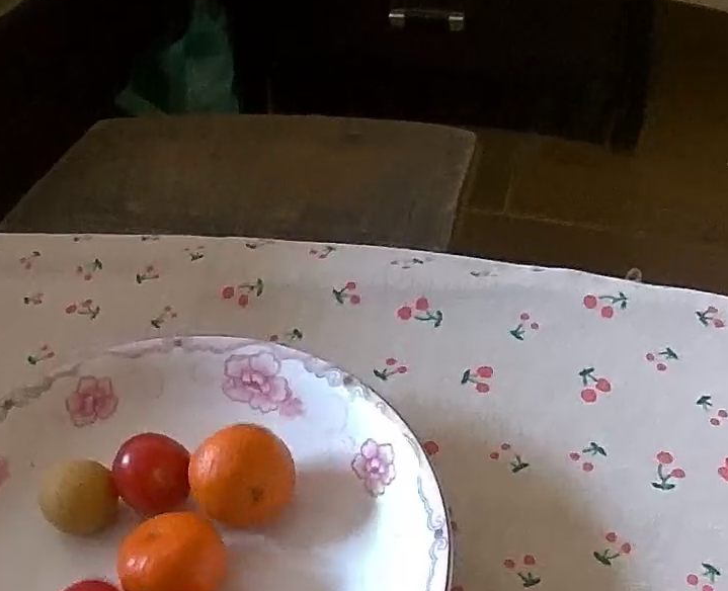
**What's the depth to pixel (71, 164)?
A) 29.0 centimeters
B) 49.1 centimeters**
B

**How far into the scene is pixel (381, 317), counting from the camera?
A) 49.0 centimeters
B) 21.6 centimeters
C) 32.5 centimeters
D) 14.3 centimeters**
C

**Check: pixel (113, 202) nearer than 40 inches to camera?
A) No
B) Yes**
B

